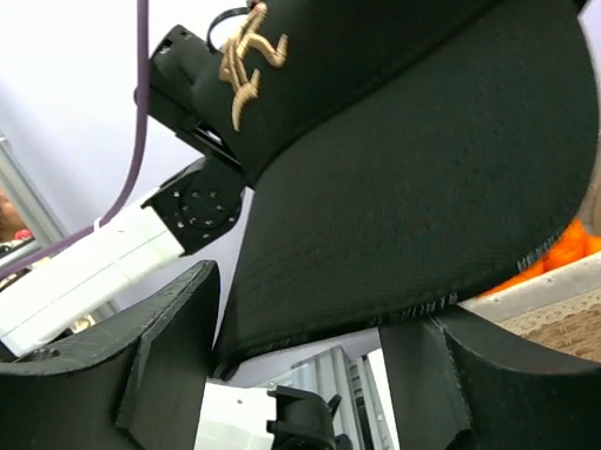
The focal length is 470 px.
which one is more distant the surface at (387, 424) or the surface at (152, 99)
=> the surface at (387, 424)
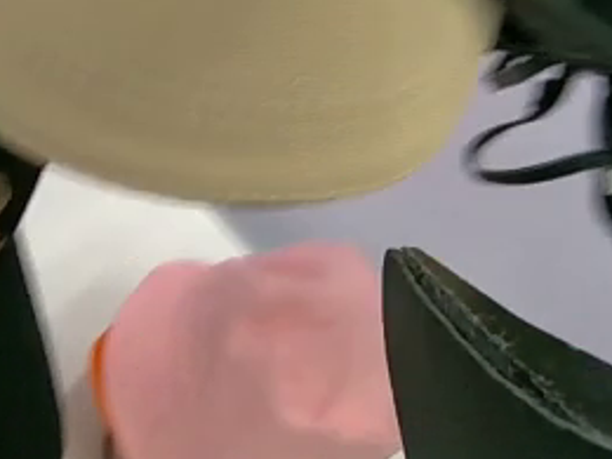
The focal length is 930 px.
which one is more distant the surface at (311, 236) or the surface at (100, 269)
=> the surface at (311, 236)
